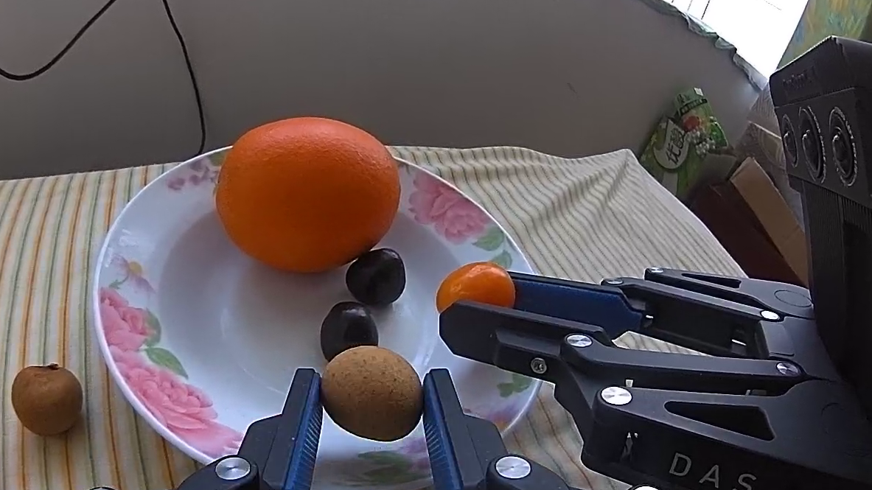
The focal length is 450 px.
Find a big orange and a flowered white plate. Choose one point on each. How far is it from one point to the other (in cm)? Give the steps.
Big orange: at (309, 193), depth ≈ 16.1 cm
Flowered white plate: at (203, 333), depth ≈ 16.0 cm
Offset across the image ≈ 6.5 cm
Depth offset = 16.1 - 16.0 = 0.1 cm
Distance = √(offset across the image² + depth offset²) = √(6.5² + 0.1²) = 6.5 cm
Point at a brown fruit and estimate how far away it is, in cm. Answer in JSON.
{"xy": [47, 393], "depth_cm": 11.5}
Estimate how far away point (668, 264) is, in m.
0.29
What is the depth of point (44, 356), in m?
0.14
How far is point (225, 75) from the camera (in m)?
0.40
